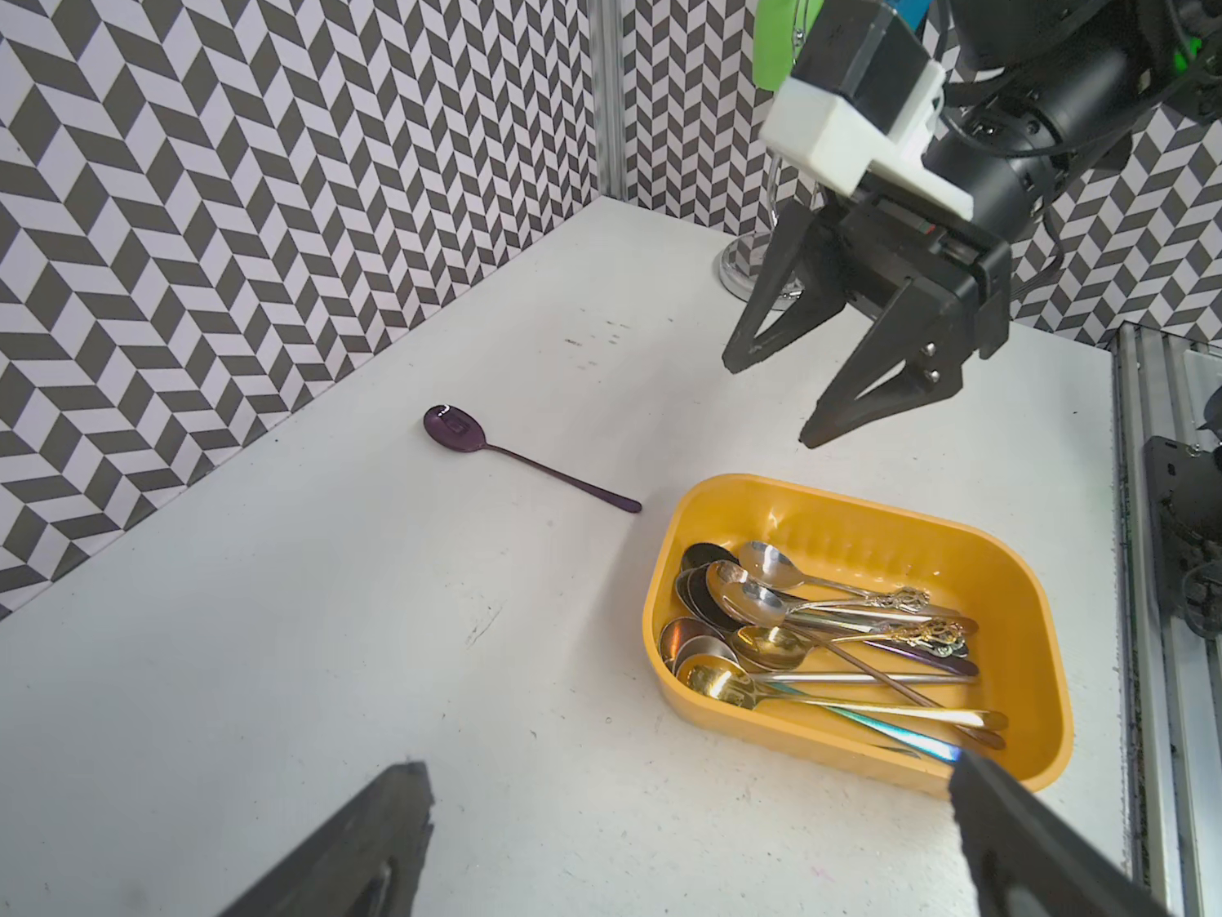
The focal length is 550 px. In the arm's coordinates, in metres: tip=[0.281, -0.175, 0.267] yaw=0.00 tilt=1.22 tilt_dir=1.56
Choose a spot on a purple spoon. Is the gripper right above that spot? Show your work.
Purple spoon: pixel (455, 429)
Spot straight below the gripper: below the image
Error right in the image ≈ -0.172 m
Error up in the image ≈ 0.326 m
Image right, in the arm's axes = (cos(yaw), sin(yaw)) = (cos(0.00), sin(0.00)) = (1.000, 0.000)
Image up, in the arm's axes = (-sin(yaw), cos(yaw)) = (0.000, 1.000)
Move = error right × image right + error up × image up = -0.172 × (1.000, 0.000) + 0.326 × (0.000, 1.000) = (-0.172, 0.326) m
Goal = tip + move = (0.281, -0.175) + (-0.172, 0.326) = (0.109, 0.151) m
Distance to move = √((-0.172)² + 0.326²) = 0.369 m
Lined up (within 0.02 m)? 0.369 ≥ 0.02, so no
